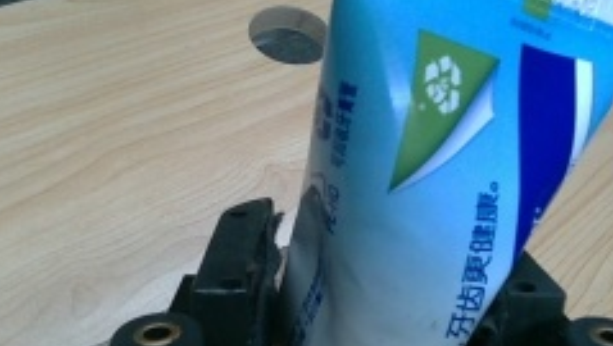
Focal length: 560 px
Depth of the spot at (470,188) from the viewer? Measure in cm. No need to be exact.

about 6 cm

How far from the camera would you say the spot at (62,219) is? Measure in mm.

about 238 mm

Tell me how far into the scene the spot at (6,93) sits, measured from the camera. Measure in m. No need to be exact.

about 0.27 m

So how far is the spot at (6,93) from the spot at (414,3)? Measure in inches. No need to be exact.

about 10 in

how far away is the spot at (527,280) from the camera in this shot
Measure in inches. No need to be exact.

about 3 in

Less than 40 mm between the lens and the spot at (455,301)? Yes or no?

no

